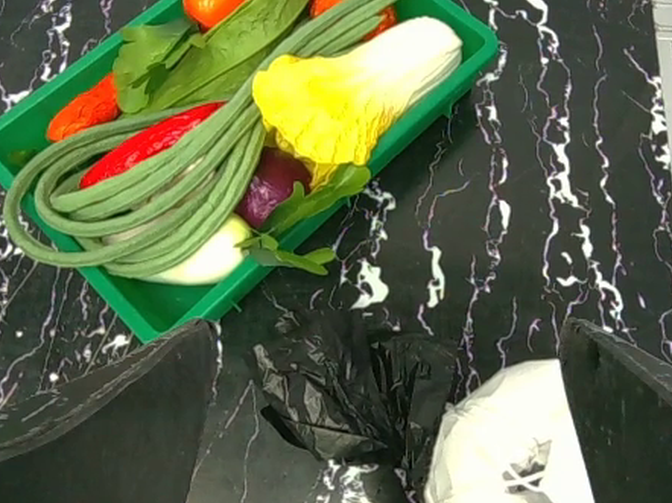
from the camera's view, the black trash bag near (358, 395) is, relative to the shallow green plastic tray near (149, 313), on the right.
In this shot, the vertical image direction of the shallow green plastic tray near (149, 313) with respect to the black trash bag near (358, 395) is up.
